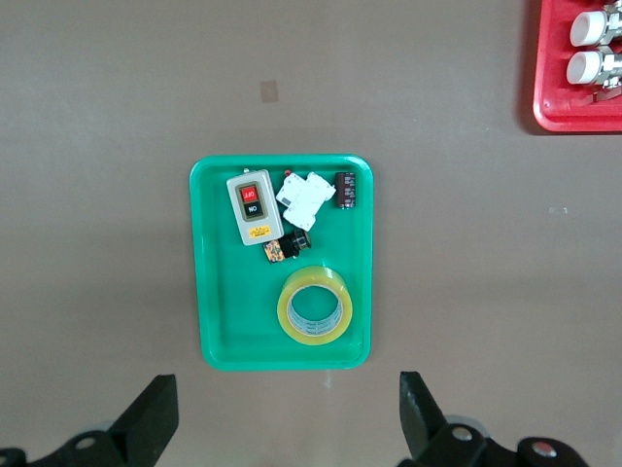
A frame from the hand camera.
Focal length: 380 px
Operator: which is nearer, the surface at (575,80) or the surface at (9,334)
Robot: It looks like the surface at (575,80) is nearer.
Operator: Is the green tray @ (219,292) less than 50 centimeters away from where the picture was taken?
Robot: No.
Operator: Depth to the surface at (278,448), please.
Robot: It's about 65.8 centimeters away.
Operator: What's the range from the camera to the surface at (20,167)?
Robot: About 55.7 centimeters.
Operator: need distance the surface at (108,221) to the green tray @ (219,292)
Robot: It comes to 20.1 centimeters.
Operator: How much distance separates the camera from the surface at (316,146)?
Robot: The surface at (316,146) sits about 55.8 centimeters away.
